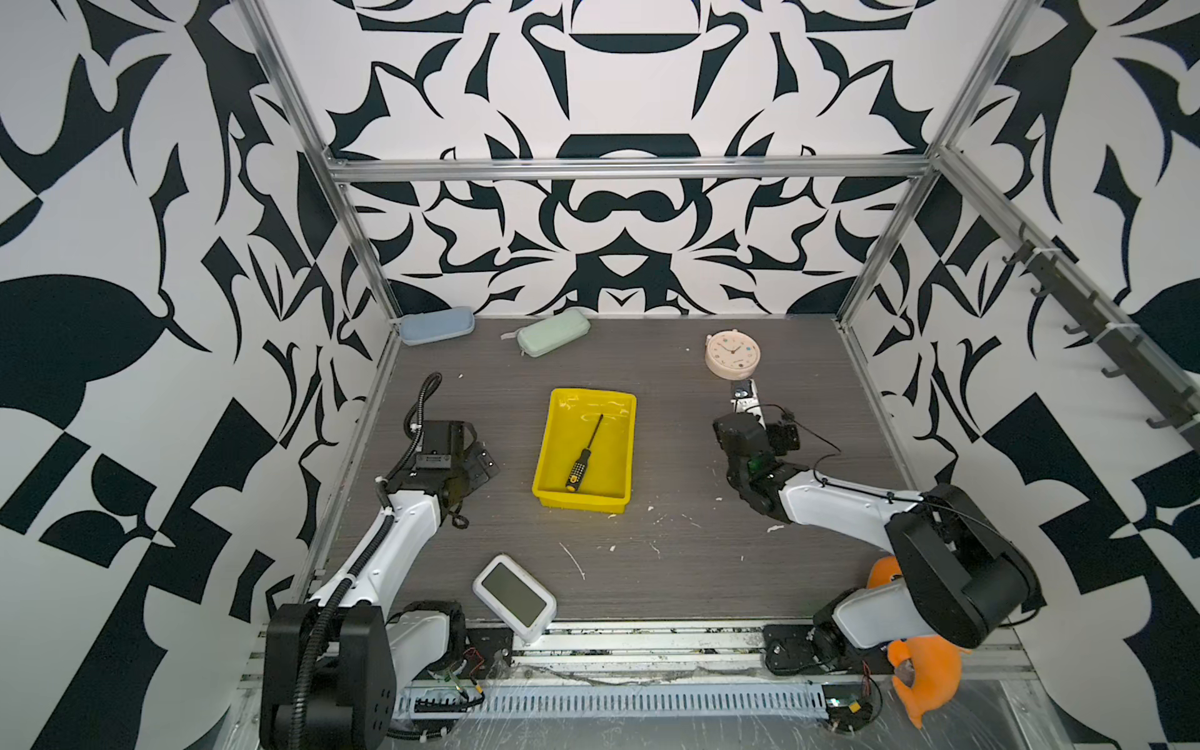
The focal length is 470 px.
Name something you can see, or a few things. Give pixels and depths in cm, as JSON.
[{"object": "pink round clock", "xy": [731, 354], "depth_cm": 112.3}, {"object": "green pencil case", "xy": [540, 338], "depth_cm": 116.7}, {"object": "blue pencil case", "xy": [419, 329], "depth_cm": 118.8}, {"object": "white digital display device", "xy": [507, 593], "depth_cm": 77.2}]
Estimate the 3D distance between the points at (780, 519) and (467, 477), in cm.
48.5
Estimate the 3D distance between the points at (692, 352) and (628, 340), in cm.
16.2
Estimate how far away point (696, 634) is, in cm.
78.3
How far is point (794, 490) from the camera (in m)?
0.629
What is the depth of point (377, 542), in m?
0.496
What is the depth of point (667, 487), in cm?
94.4
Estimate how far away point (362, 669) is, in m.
0.433
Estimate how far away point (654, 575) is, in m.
0.841
